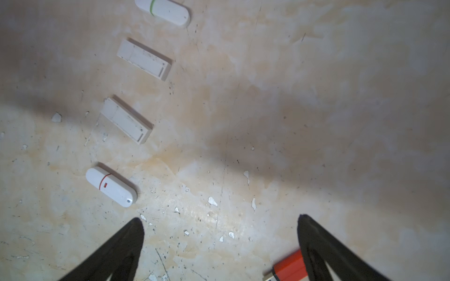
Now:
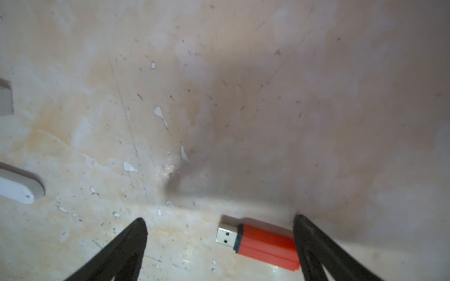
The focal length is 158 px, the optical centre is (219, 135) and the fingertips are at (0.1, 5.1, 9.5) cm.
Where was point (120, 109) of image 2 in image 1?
[222, 164]
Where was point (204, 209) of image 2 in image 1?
[255, 245]
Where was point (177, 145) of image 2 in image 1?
[251, 197]
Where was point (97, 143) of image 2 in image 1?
[196, 179]
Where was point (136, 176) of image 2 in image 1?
[214, 208]
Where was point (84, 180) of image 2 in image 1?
[173, 200]
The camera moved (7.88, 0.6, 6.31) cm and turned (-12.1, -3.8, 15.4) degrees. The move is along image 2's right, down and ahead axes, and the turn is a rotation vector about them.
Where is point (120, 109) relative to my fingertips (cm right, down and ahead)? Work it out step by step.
Match in image 1: (222, 164)
Lens distortion: small
With the camera's turn undone = (222, 164) rotated by (12.1, 3.8, -15.4) degrees = (235, 128)
Shift in x = 235 - 120 = 115 px
Pixels from centre = 235 - 219 = 16 px
Depth = (focal length * move right - pixels from centre * move ahead) / shift = (158 * 7.88 - 16 * 6.31) / 115 = (1245.04 - 100.96) / 115 = 1144.08 / 115 = 9.9 cm
Right of the camera = (x - centre x) * depth / focal length = (120 - 219) * 9.9 / 158 = -6.2 cm
Down from the camera = (y - centre y) * depth / focal length = (109 - 135) * 9.9 / 158 = -1.6 cm
Offset = (right, down, depth) - fingertips = (-6.2, -1.6, 9.9) - (0.1, 5.1, 9.5) = (-6.3, -6.7, 0.4) cm
Would closing now pinch that exact spot? no
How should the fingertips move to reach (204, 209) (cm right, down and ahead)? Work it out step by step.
Match in image 1: (255, 245)
Lens distortion: small
With the camera's turn undone = (255, 245) rotated by (12.1, 3.8, -15.4) degrees = (283, 190)
Shift in x = 283 - 204 = 79 px
Pixels from centre = 283 - 219 = 64 px
Depth = (focal length * move right - pixels from centre * move ahead) / shift = (158 * 7.88 - 64 * 6.31) / 79 = (1245.04 - 403.84) / 79 = 841.2 / 79 = 10.6 cm
Right of the camera: about -1.0 cm
Down from the camera: about 4.7 cm
Offset = (right, down, depth) - fingertips = (-1.0, 4.7, 10.6) - (0.1, 5.1, 9.5) = (-1.1, -0.4, 1.1) cm
Would closing now pinch that exact spot? maybe
